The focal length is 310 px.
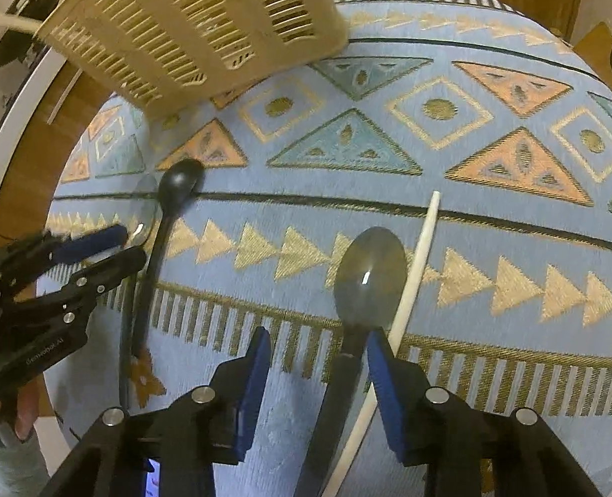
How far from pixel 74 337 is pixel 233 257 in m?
0.102

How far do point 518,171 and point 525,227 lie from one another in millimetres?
31

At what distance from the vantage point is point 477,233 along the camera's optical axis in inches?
5.21

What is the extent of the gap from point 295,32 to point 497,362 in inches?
8.83

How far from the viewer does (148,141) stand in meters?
0.231

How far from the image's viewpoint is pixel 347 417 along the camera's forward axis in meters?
0.131

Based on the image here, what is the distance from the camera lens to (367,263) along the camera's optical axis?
0.147m

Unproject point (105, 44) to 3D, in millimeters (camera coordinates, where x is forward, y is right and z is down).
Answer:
(141, -139, -140)

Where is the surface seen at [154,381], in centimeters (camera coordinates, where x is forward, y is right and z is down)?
(17.3, -10.2, 8.6)

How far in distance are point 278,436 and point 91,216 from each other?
0.250 m

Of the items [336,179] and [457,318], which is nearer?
[457,318]

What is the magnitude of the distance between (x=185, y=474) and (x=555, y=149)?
0.211 meters

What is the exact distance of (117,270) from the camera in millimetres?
166

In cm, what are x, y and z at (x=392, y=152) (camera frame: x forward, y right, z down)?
(15.6, 4.6, -5.2)

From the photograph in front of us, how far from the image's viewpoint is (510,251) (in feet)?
0.408

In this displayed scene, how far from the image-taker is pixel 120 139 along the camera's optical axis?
0.824 ft

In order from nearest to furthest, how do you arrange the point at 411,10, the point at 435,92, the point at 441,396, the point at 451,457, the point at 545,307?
the point at 451,457, the point at 441,396, the point at 545,307, the point at 435,92, the point at 411,10

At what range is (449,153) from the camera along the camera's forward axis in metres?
0.146

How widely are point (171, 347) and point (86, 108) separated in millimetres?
601

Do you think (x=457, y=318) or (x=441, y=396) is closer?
(x=441, y=396)

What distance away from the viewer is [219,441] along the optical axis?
64mm

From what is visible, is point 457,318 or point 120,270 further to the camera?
point 120,270

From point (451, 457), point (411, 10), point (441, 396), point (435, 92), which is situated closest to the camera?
point (451, 457)
